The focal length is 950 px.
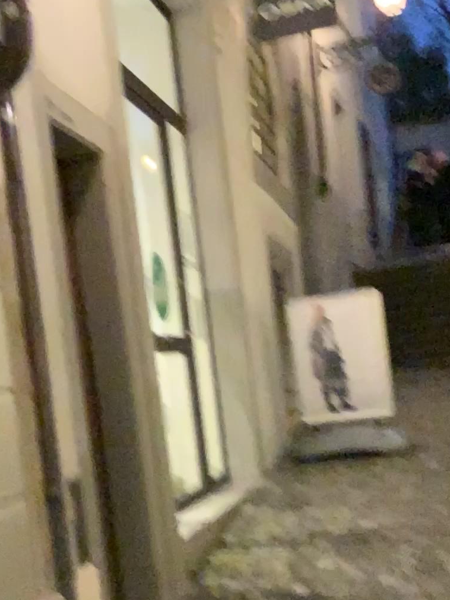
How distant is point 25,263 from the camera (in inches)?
117

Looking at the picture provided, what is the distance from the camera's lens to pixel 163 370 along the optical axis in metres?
4.52

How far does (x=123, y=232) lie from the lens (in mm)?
3973

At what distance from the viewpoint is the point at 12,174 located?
2.96 m

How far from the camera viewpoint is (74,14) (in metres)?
3.72

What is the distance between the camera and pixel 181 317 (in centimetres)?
488

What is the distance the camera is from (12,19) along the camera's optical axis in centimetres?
308

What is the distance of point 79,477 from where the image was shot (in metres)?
3.09

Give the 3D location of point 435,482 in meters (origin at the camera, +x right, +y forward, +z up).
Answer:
(1.10, 4.95, -0.95)

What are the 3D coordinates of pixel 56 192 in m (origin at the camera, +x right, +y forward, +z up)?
(-0.69, 3.93, 0.44)

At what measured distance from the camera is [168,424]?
4.52 meters
